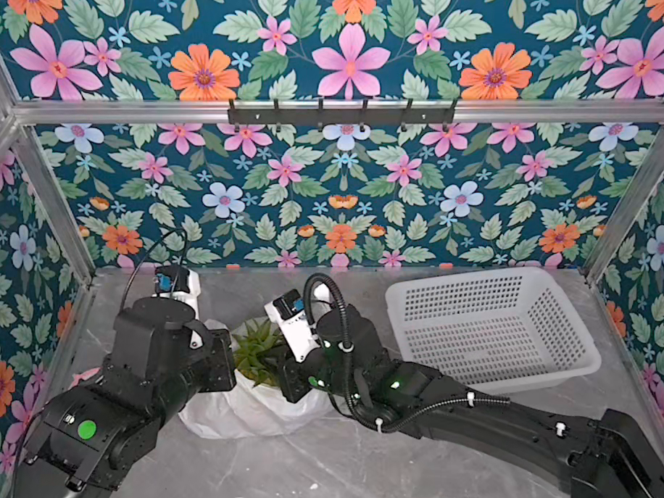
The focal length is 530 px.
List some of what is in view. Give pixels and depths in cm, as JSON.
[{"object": "black hook rail", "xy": [410, 114], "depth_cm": 93.1}]
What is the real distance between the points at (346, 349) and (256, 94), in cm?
56.3
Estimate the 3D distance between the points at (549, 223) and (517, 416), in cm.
76.8
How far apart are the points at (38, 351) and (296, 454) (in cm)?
57.8
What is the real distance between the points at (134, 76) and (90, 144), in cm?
17.8
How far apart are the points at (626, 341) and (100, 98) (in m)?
1.17
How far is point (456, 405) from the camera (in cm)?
57.7
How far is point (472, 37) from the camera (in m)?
0.87
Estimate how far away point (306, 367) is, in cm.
71.4
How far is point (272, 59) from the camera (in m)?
0.89
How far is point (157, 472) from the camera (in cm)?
93.1
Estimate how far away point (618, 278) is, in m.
1.19
